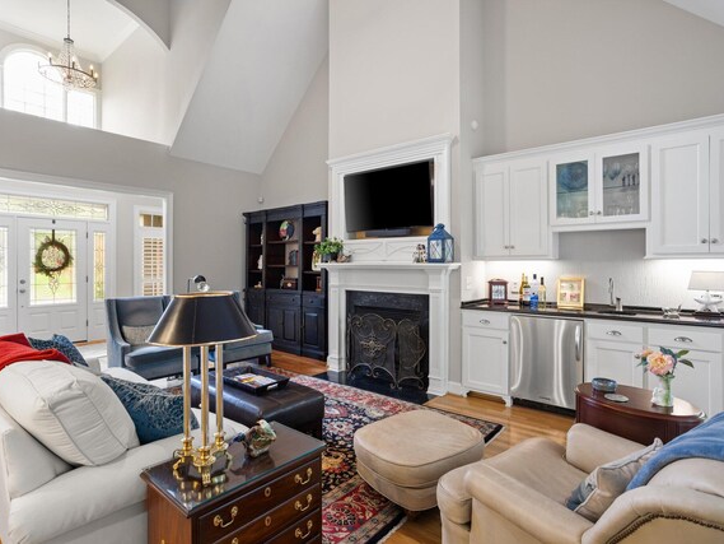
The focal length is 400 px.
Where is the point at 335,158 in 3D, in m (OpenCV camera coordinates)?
(-0.35, -1.48, 5.19)

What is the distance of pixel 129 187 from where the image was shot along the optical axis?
19.0ft

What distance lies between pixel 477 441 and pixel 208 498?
1545 mm

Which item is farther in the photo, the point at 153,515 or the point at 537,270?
the point at 537,270

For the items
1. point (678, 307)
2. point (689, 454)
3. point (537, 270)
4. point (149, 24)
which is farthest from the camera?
point (149, 24)

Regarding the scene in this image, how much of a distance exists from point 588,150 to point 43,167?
20.6ft

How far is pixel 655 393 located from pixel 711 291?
167 cm

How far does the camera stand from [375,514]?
7.24ft

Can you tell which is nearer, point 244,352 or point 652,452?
point 652,452

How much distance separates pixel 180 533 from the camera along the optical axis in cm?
127

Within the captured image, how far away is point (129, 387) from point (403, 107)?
13.3ft

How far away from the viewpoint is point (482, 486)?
1.45 meters

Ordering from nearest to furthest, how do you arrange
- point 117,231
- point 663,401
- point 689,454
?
point 689,454
point 663,401
point 117,231

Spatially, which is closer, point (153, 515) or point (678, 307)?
point (153, 515)

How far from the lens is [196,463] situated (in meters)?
1.44

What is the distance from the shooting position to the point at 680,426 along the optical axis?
2.08 m

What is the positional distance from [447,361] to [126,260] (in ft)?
20.6

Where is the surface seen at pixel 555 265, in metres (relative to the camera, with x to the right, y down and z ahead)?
(2.04, -0.07, 4.21)

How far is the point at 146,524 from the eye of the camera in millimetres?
1460

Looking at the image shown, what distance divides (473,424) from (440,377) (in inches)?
34.1

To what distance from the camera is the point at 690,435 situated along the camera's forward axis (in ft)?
3.88

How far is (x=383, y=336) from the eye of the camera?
15.3ft

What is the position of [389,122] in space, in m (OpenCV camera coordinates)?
(0.33, -1.77, 4.73)
